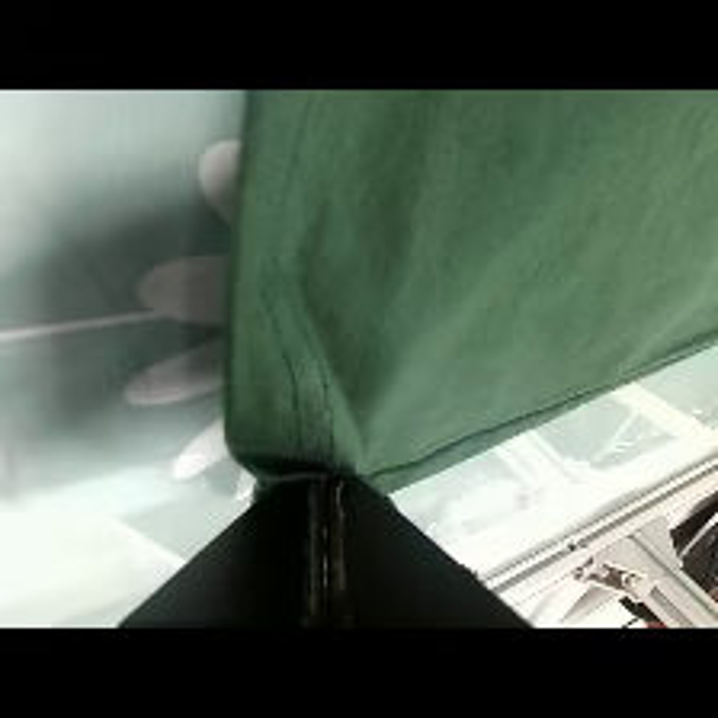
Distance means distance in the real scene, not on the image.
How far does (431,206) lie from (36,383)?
7.2 cm

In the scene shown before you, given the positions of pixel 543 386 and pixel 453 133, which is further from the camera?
pixel 543 386

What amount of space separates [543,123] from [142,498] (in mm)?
104

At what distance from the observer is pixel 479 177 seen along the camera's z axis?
0.139 metres

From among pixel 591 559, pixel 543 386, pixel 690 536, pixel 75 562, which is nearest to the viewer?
pixel 75 562

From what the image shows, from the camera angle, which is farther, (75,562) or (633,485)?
(633,485)

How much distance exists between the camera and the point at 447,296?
6.26 inches

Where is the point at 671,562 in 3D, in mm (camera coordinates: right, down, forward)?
(183, 104, 419)

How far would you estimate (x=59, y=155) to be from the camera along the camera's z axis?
3.71 inches

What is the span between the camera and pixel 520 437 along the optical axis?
0.850 ft

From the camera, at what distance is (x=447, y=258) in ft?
0.494

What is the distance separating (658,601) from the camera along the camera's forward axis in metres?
0.406

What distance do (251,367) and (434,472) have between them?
10.0 cm

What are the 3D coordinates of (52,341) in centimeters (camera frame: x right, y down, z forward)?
(-4.1, -0.4, 11.3)

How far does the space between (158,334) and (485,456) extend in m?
0.152

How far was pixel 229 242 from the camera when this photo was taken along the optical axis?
120mm

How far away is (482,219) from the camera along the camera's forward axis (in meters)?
0.149

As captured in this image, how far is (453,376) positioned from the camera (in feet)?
0.615

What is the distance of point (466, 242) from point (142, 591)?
0.352 feet

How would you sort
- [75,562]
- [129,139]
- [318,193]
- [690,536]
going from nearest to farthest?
[129,139] < [318,193] < [75,562] < [690,536]

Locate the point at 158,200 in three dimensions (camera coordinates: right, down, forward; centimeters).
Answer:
(-2.5, -2.4, 10.8)

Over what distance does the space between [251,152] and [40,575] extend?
0.307 feet

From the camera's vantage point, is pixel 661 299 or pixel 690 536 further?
pixel 690 536
